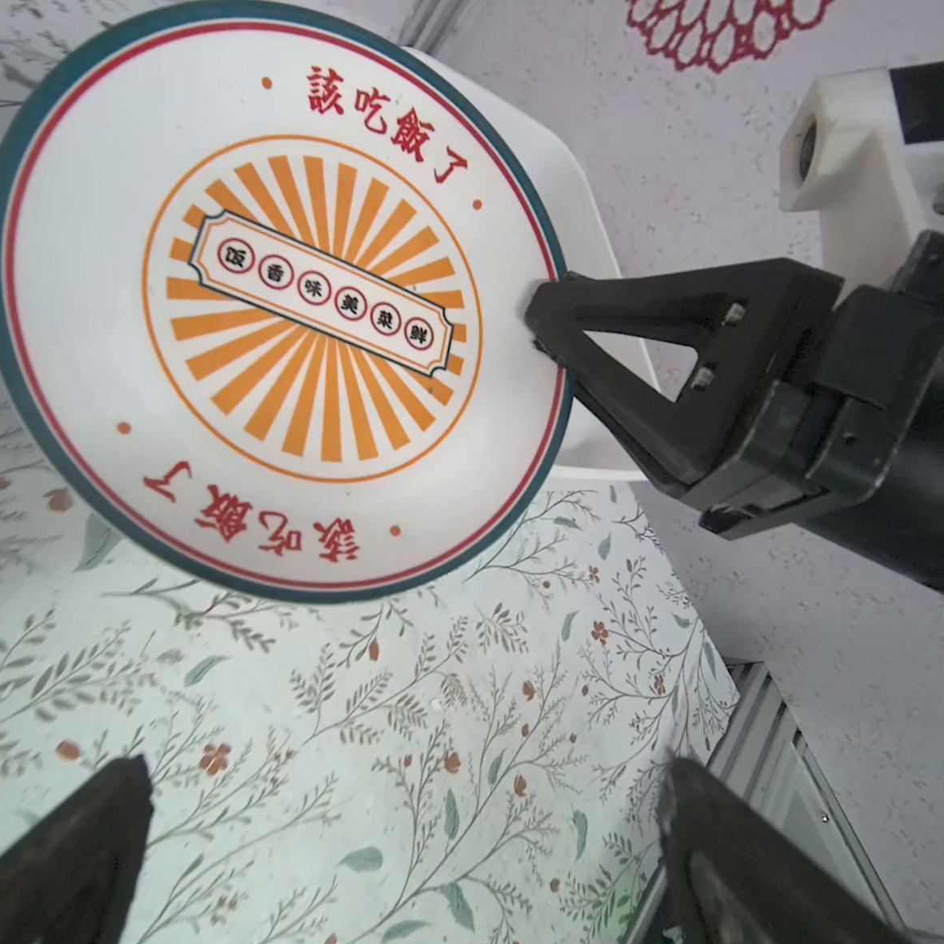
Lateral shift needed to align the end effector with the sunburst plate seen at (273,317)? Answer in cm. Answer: left by 4.2 cm
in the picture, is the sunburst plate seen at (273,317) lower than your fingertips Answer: no
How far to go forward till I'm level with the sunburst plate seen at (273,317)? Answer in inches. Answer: 4.1 in
